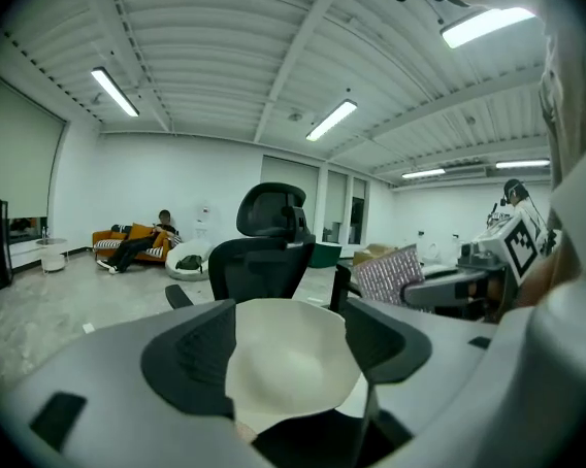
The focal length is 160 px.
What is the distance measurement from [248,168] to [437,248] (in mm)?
5480

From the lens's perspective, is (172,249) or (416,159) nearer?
(172,249)

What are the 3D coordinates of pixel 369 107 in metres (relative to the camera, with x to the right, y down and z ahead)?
(1.205, -1.962, 1.839)

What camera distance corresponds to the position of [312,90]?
65.85 inches

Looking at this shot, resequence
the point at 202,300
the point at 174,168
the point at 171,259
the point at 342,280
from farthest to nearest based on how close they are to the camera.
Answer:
the point at 174,168 → the point at 171,259 → the point at 202,300 → the point at 342,280

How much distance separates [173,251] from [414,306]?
10.510ft

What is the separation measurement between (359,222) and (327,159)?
2.406m

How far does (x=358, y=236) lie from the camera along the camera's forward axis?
507.7cm

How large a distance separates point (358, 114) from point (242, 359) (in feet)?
10.291

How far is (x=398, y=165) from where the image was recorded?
3600mm

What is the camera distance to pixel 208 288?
2103 millimetres

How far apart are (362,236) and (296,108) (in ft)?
14.025

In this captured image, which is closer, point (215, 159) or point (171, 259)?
point (171, 259)

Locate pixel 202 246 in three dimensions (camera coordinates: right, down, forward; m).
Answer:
(-1.760, 0.268, 2.797)

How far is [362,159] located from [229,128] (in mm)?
3503

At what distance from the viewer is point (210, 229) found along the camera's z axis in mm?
3170

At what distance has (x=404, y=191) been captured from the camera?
4788 mm

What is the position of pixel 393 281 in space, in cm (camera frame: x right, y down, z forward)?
(12.2, 6.0, 16.7)

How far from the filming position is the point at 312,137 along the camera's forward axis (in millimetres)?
2560

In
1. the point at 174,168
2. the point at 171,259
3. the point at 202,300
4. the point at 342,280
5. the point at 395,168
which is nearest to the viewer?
the point at 342,280

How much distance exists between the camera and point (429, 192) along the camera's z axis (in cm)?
391.5

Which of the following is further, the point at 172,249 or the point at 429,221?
the point at 429,221

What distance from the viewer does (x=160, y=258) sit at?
2272 mm
